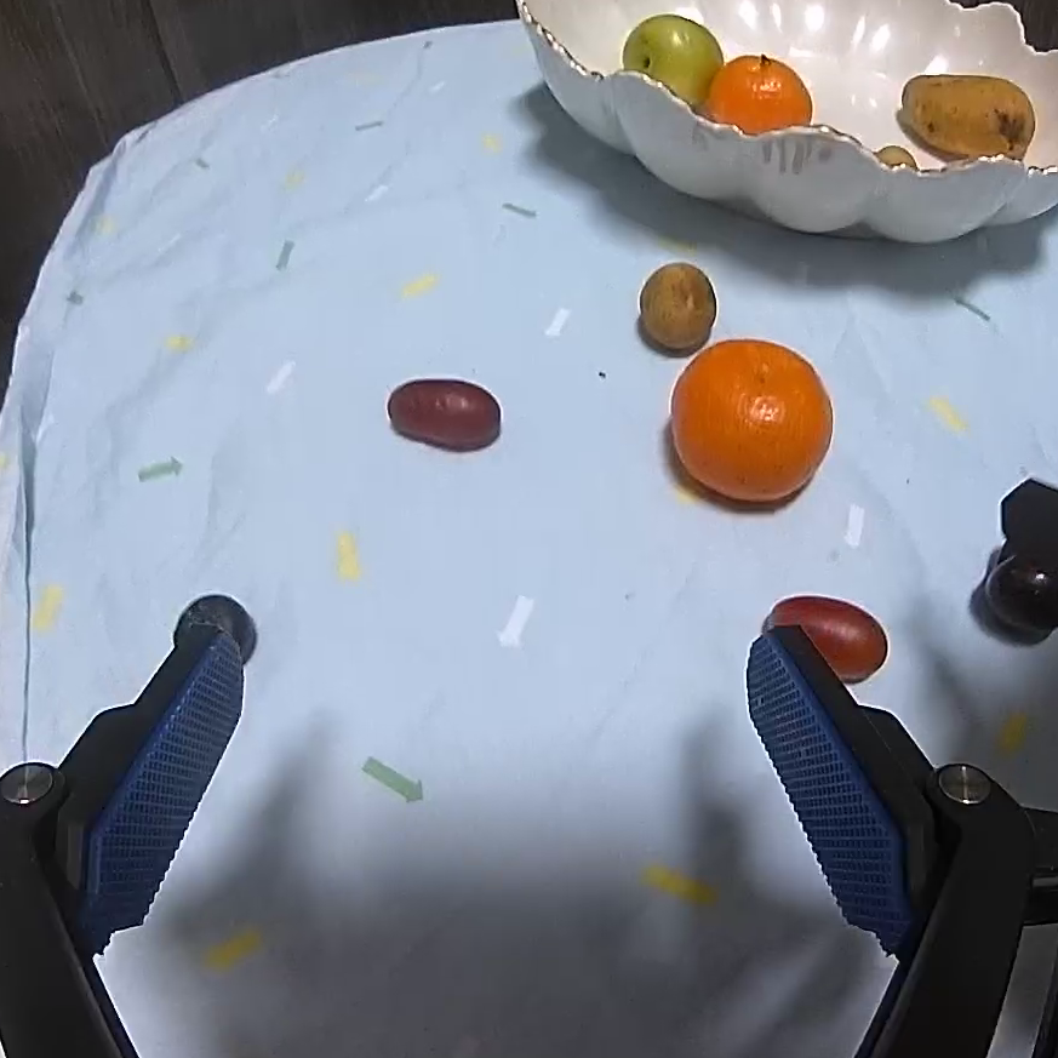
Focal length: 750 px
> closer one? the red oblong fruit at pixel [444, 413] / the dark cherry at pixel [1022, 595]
dark cherry
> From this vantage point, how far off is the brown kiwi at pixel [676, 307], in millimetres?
228
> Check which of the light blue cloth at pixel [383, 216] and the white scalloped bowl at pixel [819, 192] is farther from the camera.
light blue cloth
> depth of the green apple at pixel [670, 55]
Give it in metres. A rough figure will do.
0.30
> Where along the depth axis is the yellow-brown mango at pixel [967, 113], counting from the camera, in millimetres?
269
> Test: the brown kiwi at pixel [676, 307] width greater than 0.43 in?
Yes.
